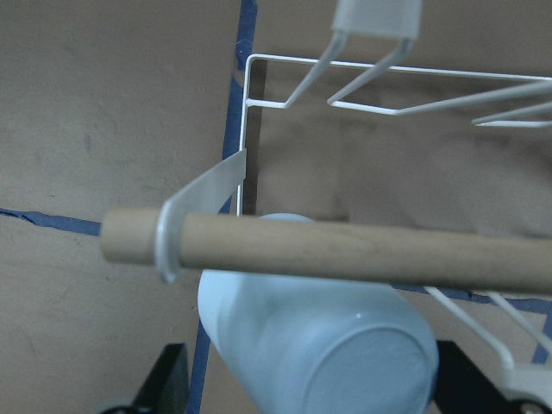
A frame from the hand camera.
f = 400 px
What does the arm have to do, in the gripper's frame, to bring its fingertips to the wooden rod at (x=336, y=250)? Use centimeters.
0.1 cm to the right, 5.6 cm up, 6.8 cm back
